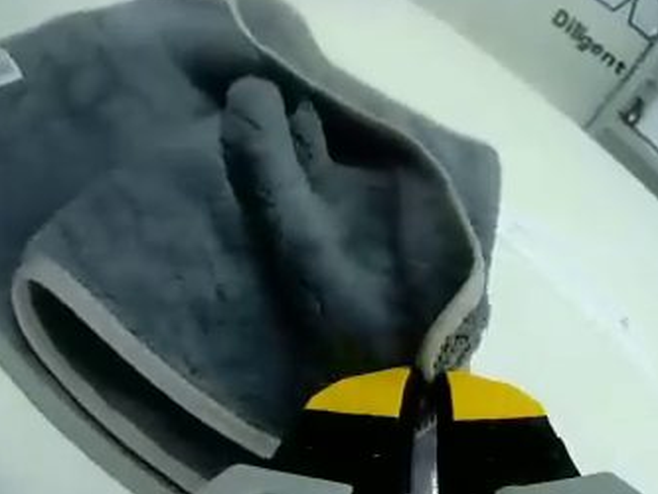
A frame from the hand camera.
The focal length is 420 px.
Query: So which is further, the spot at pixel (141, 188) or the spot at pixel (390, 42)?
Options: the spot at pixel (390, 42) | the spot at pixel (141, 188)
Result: the spot at pixel (390, 42)
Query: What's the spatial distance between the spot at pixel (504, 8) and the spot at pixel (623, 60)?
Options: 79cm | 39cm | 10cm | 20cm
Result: 79cm
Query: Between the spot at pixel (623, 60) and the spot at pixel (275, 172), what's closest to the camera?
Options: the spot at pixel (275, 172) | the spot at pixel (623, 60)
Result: the spot at pixel (275, 172)
